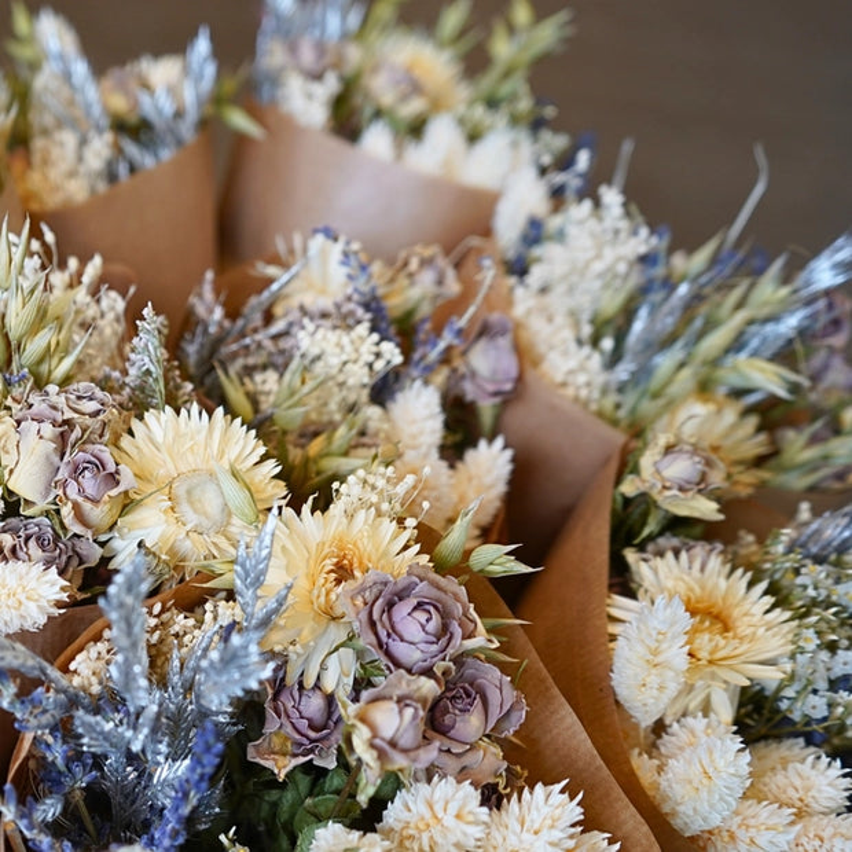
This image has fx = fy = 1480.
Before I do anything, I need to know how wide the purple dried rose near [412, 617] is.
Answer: Around 3.8 cm
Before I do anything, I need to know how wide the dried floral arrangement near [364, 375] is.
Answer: Around 12.8 cm
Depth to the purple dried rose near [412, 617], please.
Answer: Around 39.6 cm
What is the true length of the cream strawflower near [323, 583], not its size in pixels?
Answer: Around 5.3 cm
